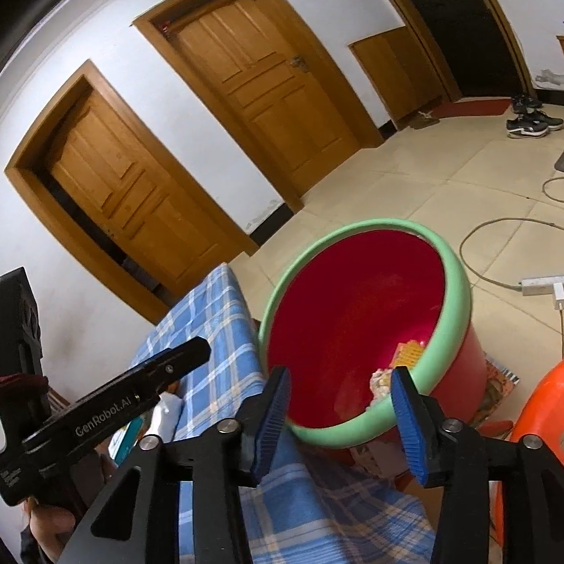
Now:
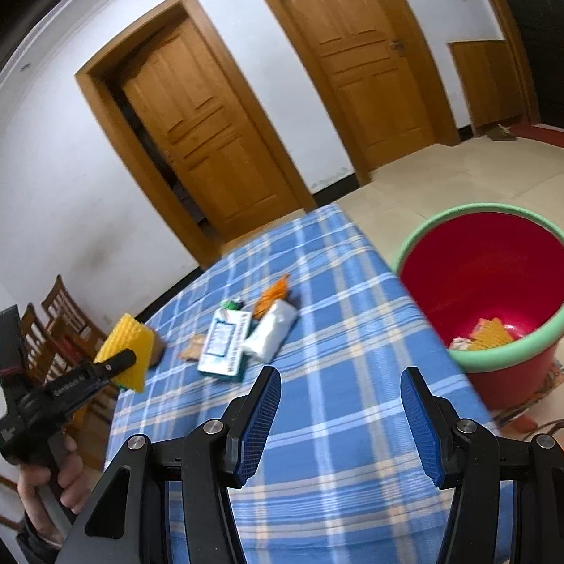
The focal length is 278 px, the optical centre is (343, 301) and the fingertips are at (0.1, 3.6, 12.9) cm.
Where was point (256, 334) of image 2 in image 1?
[152, 426]
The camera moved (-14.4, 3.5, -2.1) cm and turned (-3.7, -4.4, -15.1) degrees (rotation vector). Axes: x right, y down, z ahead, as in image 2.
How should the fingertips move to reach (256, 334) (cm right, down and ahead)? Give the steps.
In image 1: (152, 426)
Lens distortion: too large to triangulate
Depth ≈ 29.6 cm
Right of the camera ≈ -9.6 cm
Down from the camera ≈ 3.7 cm
Offset = (right, down, depth) − fingertips = (-9.6, 3.7, 29.6) − (0.1, 3.6, 12.9) = (-9.7, 0.1, 16.7) cm
Between the fingers? no
